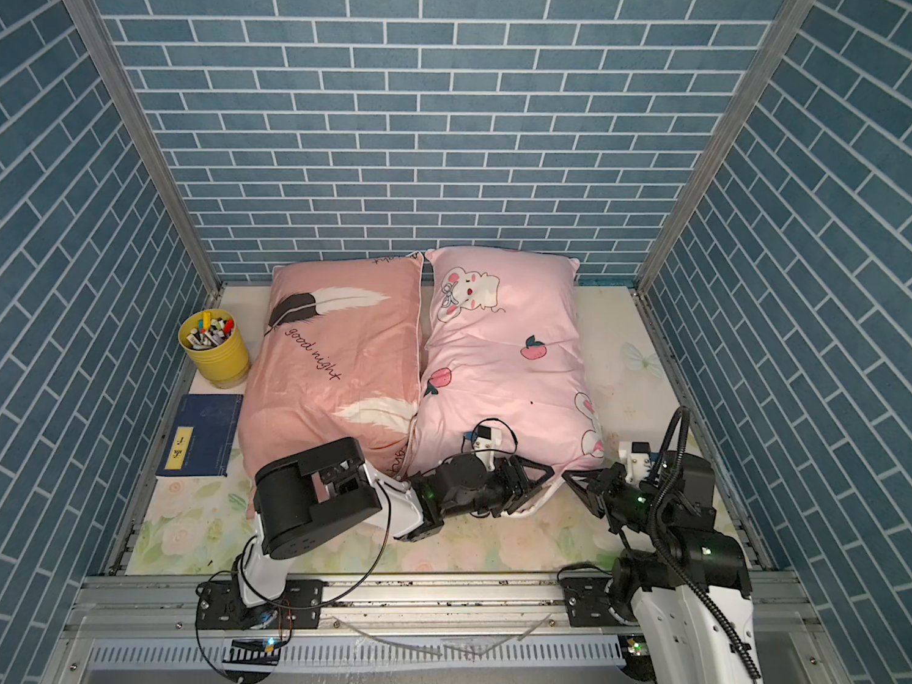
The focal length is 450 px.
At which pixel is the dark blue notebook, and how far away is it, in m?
(198, 443), 0.929 m
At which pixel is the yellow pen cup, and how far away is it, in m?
(211, 337), 0.945 m
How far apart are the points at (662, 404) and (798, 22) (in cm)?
75.4
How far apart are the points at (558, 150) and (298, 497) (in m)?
0.86
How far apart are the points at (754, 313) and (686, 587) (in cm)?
58.2
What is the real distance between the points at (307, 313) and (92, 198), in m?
0.46
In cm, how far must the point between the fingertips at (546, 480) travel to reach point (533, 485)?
7.3
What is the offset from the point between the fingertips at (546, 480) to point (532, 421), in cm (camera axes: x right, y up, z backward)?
-1.1, 9.3, -5.1
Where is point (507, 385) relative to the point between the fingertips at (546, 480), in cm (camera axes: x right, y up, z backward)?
-4.8, 15.5, -9.2
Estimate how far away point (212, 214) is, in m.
1.10
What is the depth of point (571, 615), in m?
0.74
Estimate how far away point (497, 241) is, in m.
1.17
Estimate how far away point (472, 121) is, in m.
0.92
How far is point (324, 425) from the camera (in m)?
0.87
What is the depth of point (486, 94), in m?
0.88
